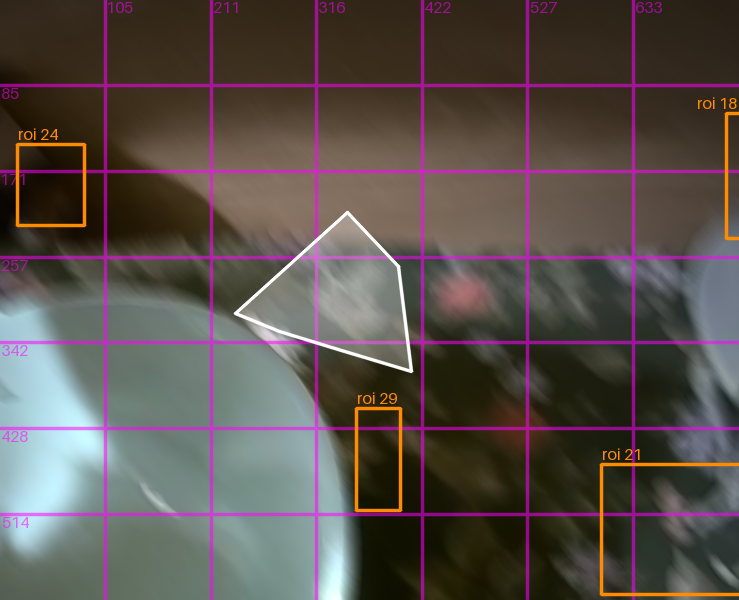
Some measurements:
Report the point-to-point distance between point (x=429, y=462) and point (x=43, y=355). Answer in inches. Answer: Somewhere around 4.3 inches.
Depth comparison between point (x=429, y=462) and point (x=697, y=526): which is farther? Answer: Point (x=429, y=462), I'd say.
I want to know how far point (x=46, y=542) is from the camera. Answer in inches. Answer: 5.6 inches or so.
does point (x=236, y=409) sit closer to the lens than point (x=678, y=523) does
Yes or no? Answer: Yes
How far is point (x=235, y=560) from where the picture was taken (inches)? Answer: Looks like 5.1 inches.
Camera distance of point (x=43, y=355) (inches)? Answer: Close to 5.8 inches.
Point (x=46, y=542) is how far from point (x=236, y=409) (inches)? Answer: It's about 2.5 inches.
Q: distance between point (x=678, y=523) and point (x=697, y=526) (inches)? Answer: About 0.2 inches, straight-line.
